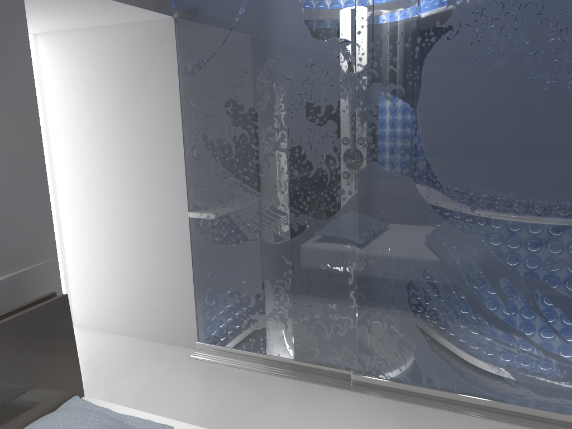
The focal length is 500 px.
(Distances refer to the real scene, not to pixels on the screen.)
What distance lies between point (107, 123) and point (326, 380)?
202cm

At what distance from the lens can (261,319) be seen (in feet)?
9.46

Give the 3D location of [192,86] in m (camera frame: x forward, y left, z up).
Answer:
(2.75, 0.52, 0.71)

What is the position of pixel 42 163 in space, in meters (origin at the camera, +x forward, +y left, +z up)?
(2.01, 0.99, 0.20)

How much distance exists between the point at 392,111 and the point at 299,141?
0.51m

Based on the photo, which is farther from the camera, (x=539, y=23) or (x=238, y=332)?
(x=238, y=332)

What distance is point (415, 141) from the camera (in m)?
2.30

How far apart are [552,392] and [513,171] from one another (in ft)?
3.43

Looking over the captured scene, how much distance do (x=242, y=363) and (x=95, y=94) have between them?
1874 millimetres

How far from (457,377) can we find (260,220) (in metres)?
1.29

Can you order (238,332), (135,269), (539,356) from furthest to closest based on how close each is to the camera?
(135,269), (238,332), (539,356)

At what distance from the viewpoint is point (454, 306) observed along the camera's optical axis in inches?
94.0

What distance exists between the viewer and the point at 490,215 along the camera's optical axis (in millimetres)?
2238

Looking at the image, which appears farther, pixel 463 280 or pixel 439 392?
pixel 439 392

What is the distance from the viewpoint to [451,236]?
2.33 meters

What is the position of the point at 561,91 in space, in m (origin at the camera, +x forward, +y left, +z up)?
(2.03, -1.13, 0.50)

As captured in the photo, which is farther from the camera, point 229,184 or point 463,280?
point 229,184

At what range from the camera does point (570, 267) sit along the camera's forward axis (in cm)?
215

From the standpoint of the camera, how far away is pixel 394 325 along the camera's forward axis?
2.53 m

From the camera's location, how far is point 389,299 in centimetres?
251

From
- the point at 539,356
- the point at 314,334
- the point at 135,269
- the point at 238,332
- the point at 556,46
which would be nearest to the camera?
the point at 556,46

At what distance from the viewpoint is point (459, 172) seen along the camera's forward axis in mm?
2254

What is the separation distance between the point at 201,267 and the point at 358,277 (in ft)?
3.21
